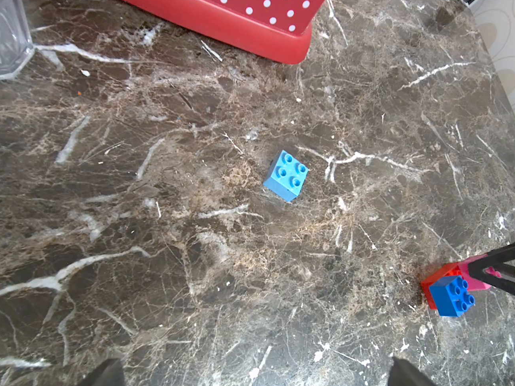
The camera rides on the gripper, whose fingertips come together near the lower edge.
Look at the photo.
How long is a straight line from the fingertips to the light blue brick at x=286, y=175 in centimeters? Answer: Straight-line range from the fingertips to the light blue brick at x=286, y=175: 18.0 cm.
